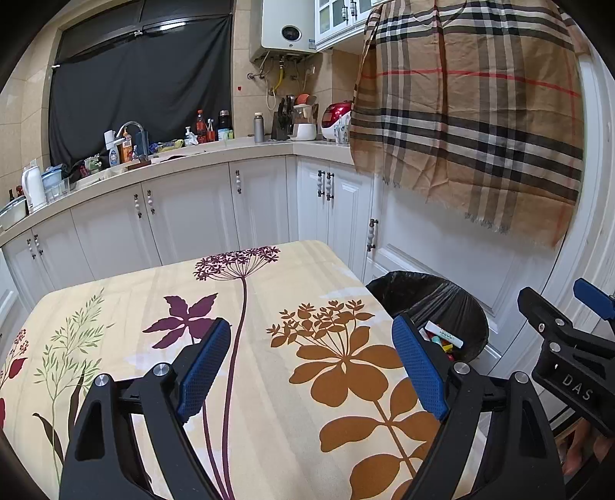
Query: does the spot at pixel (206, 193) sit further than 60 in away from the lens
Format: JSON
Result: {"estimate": false}
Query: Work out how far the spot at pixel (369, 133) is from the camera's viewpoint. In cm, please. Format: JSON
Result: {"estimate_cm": 59.6}
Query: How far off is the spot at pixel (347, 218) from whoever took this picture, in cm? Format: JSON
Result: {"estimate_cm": 90.3}
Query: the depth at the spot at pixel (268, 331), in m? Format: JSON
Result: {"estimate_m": 0.284}
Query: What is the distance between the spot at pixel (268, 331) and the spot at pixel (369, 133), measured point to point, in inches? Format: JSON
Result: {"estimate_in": 23.3}
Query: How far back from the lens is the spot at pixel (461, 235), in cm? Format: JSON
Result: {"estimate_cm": 48.7}
